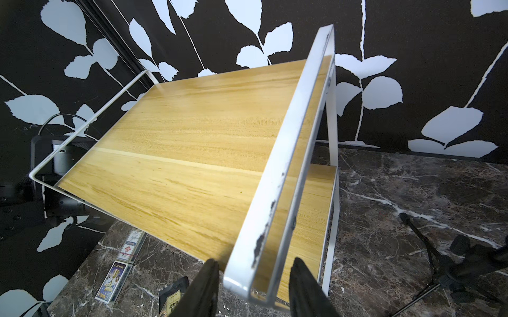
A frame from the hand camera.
<question>What is the full left/right, up/down, forward/back move of the jaws toward the small black tripod? (in cm) Positive means right and down and forward.</question>
<answer>27.0, 14.5, 8.9</answer>
<question>relative position of the white frame bar at (251, 240) wrt fingertips in gripper coords
(in cm) Count right and down and forward as positive.</question>
<answer>-0.1, -3.1, -1.2</answer>
